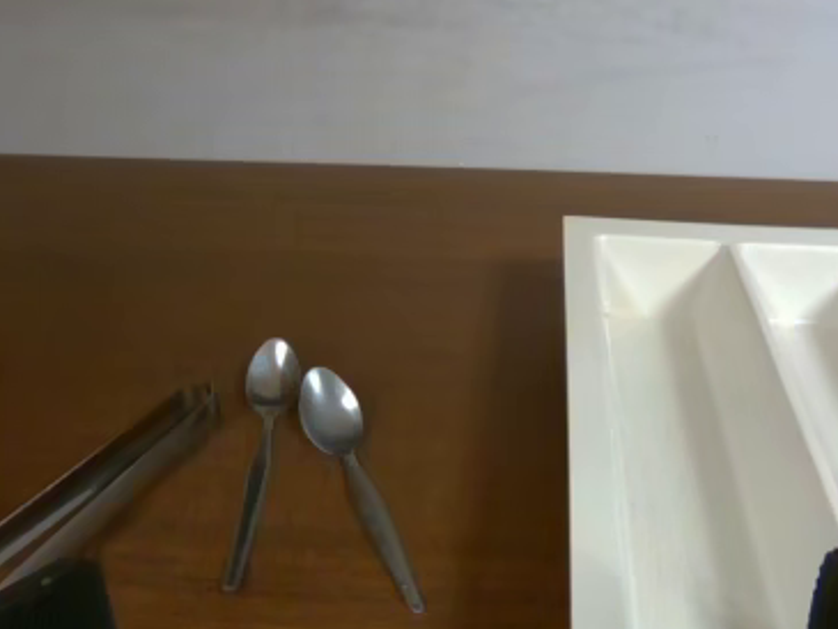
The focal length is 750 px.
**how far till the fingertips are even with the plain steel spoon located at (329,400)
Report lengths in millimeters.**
227 mm

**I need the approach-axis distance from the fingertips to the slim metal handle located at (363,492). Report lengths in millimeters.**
193 mm

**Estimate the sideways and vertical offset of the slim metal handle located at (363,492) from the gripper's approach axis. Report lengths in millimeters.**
left 45 mm, down 136 mm

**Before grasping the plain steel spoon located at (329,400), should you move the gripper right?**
no

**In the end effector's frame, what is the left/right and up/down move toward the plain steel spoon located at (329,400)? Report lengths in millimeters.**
left 64 mm, down 110 mm

